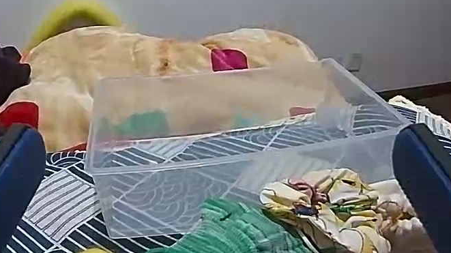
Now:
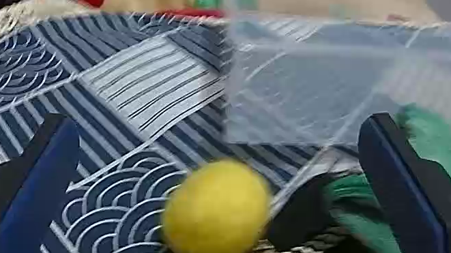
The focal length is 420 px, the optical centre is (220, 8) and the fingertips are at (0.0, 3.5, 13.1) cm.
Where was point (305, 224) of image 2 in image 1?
out of view
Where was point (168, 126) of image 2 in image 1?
[69, 232]
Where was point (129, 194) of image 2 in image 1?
out of view
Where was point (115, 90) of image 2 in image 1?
[33, 211]
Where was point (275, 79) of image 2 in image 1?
[149, 190]
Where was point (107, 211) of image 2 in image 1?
out of view
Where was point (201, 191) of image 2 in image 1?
out of view
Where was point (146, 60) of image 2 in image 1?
[55, 187]
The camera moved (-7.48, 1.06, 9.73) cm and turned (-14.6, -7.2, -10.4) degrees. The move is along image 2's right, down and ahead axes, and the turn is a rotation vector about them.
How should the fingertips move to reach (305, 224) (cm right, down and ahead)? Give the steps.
Match in image 1: out of view, so can't triangulate
Depth: about 15.7 cm
Right of the camera: about 3.5 cm
Down from the camera: about 9.1 cm
From the fingertips = (right, down, depth) - fingertips = (3.5, 9.1, 15.7) - (0.0, 3.5, 13.1) = (3.5, 5.6, 2.6) cm
Would the fingertips close on that exact spot? no
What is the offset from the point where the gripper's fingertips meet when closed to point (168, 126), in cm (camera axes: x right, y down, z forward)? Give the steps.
Match in image 1: (69, 232)
Lens distortion: too large to triangulate
Depth: about 23.8 cm
Right of the camera: about -3.1 cm
Down from the camera: about 6.9 cm
From the fingertips = (right, down, depth) - fingertips = (-3.1, 6.9, 23.8) - (0.0, 3.5, 13.1) = (-3.1, 3.4, 10.7) cm
Would the fingertips close on that exact spot? no
